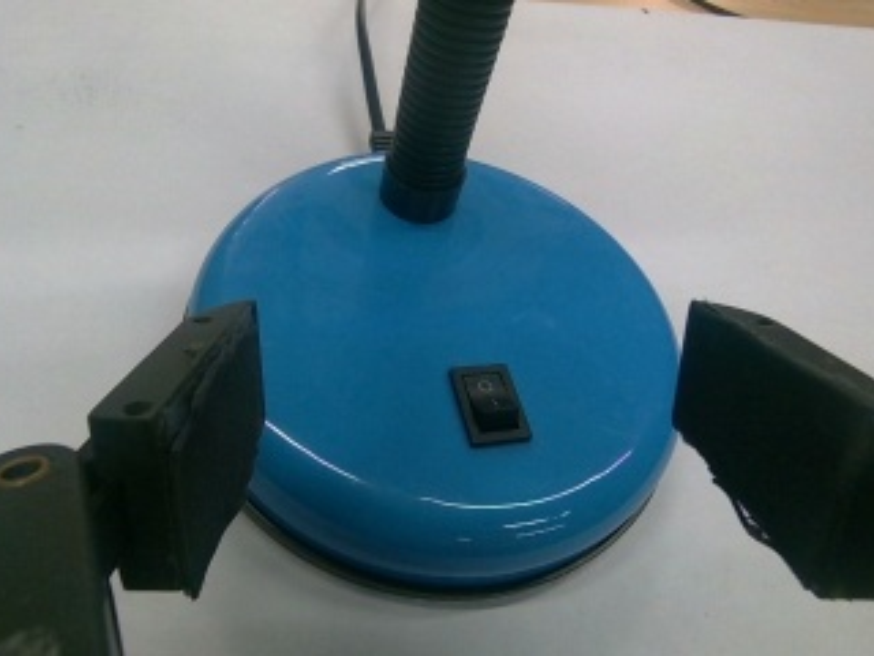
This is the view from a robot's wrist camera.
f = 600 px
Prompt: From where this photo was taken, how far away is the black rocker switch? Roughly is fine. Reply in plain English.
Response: From the lens, the black rocker switch is about 142 mm away.

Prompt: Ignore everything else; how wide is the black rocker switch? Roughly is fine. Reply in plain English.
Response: Side to side, the width of the black rocker switch is about 15 mm.

